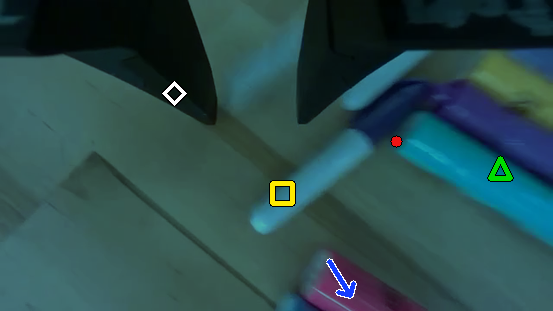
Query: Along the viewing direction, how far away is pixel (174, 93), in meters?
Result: 0.078
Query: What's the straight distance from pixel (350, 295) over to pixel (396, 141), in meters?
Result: 0.060
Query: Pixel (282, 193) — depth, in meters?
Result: 0.104
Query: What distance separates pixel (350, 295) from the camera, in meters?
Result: 0.088
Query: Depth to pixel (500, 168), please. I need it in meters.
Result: 0.103
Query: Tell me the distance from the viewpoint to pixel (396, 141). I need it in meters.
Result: 0.112
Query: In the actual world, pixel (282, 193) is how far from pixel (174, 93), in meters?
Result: 0.051
